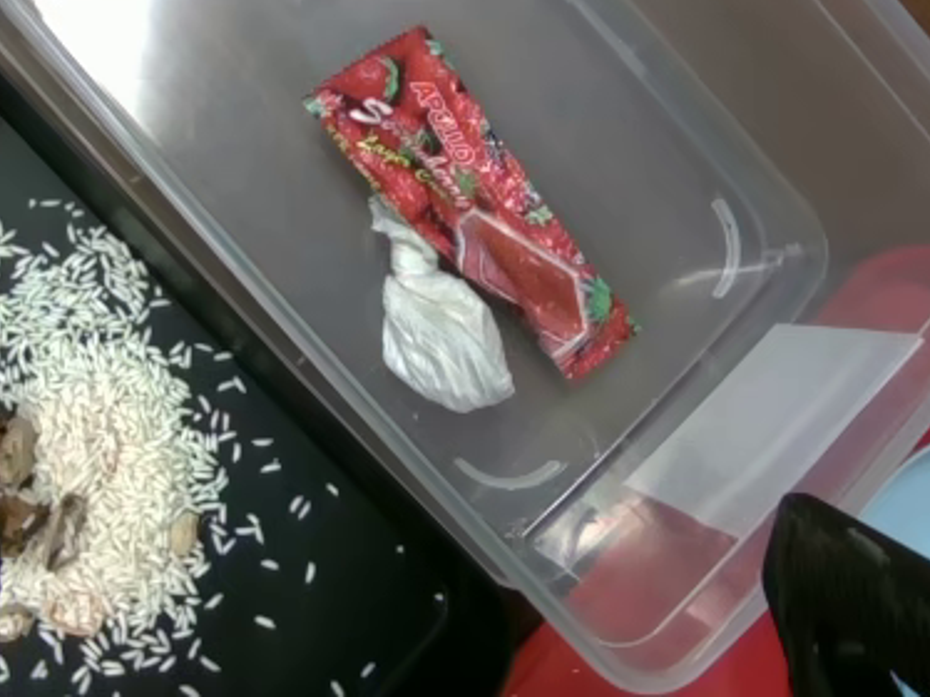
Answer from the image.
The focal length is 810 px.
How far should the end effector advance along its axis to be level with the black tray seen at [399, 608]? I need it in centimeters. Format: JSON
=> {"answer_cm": 12.6}
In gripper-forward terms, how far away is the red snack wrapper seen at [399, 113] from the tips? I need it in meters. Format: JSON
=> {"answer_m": 0.203}
